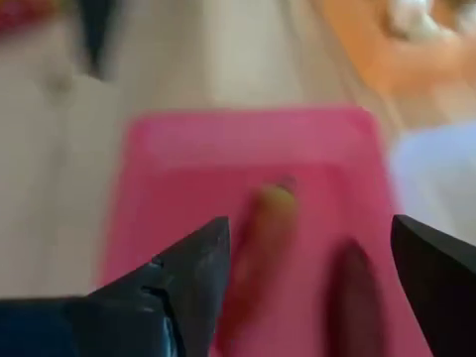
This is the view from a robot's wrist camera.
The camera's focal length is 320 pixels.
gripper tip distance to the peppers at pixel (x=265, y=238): 12.2 cm.
